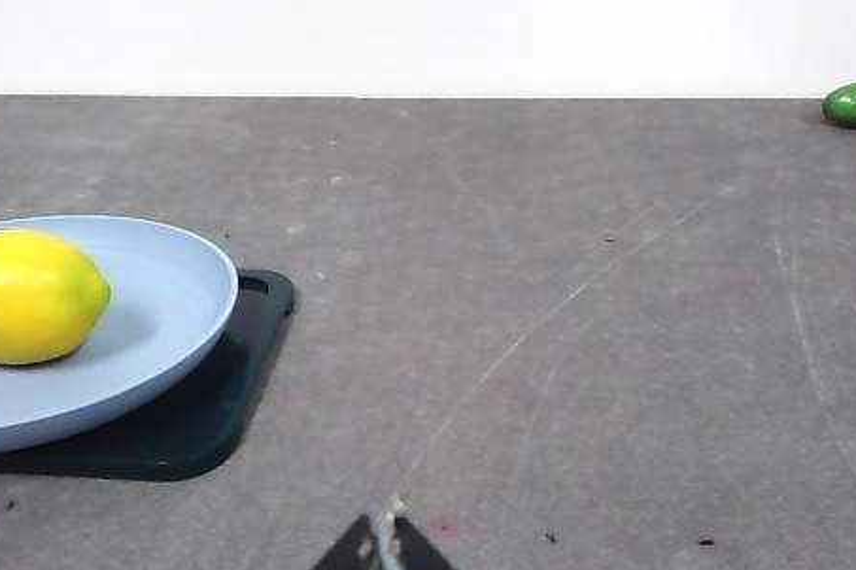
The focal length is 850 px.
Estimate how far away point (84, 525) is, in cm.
30.6
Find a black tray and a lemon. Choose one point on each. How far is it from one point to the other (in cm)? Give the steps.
Black tray: pixel (184, 433), depth: about 33.8 cm
Lemon: pixel (12, 295), depth: about 33.9 cm
Gap across the image: about 8.8 cm
Depth gap = 33.9 - 33.8 = 0.1 cm
Straight-line distance = sqrt(gap across the image^2 + depth gap^2) = sqrt(8.8^2 + 0.1^2) = 8.8 cm
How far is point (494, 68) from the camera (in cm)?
71.4
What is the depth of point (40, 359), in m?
0.362
